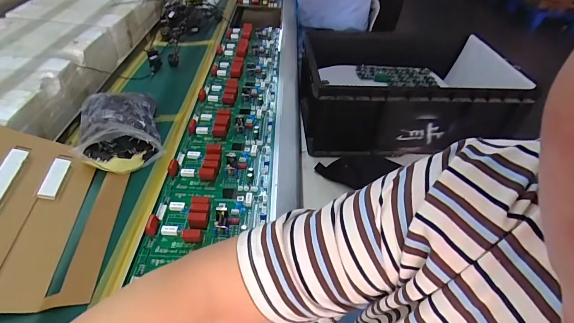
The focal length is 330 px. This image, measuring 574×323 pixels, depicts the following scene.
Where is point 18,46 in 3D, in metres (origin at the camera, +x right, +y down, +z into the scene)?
(-0.598, -0.256, 0.739)

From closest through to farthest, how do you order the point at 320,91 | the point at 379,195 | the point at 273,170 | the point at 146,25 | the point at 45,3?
the point at 379,195, the point at 273,170, the point at 320,91, the point at 45,3, the point at 146,25

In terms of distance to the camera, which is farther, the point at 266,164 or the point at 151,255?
the point at 266,164

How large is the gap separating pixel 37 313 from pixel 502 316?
460 mm

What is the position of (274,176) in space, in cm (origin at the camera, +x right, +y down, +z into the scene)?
(-2.1, 2.6, 56.1)

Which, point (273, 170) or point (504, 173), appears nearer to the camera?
point (504, 173)

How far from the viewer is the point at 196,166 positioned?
58.0 centimetres

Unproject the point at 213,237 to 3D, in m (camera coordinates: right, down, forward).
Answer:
(-0.104, 0.107, 0.471)

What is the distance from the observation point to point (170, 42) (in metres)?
0.898

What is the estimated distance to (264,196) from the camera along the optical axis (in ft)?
1.760

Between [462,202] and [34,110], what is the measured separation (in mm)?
690

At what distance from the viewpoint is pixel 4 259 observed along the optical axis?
1.367 feet

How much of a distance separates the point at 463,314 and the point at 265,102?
588 mm

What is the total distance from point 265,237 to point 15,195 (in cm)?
41.8

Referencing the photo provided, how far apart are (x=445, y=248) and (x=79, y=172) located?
541mm

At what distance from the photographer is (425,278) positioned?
0.219m

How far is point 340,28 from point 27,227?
110.9 cm

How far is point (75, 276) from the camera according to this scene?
1.335 ft

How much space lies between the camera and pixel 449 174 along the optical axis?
222 mm

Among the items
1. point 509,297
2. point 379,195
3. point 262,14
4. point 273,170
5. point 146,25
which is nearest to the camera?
point 509,297

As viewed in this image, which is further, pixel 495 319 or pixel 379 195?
pixel 379 195

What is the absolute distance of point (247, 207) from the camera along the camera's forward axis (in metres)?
0.517

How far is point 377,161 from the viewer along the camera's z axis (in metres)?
0.900
